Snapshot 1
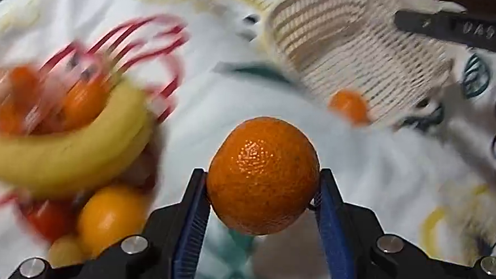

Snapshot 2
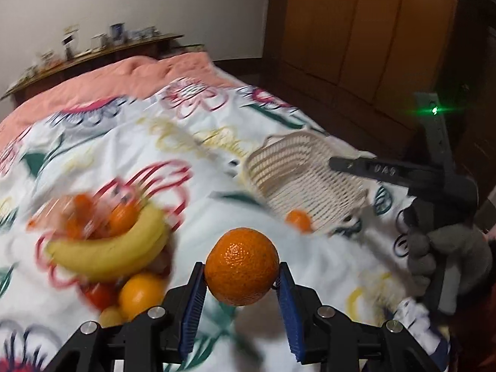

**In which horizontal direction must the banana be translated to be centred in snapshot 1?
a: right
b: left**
a

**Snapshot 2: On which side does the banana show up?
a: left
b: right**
a

